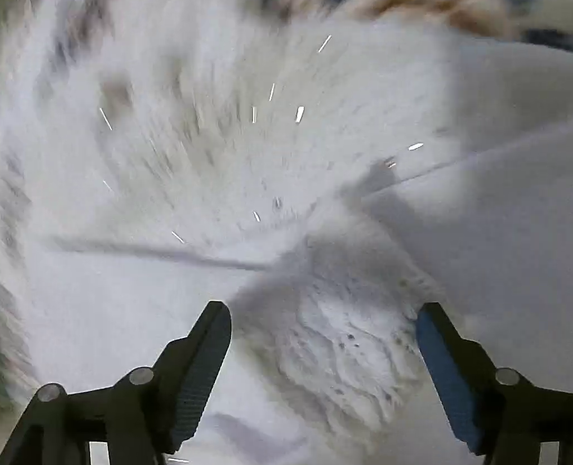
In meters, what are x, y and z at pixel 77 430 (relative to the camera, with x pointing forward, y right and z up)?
(0.064, -0.055, -0.051)

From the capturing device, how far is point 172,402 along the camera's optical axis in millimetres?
71

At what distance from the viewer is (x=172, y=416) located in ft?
0.222

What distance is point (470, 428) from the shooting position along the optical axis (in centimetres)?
6.1

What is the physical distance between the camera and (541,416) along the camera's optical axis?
52 mm

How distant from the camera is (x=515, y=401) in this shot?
2.28 inches

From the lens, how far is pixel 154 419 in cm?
6.7

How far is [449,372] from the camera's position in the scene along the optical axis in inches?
3.08

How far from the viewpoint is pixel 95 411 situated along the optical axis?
0.067m

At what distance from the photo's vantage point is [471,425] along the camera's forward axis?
61 millimetres
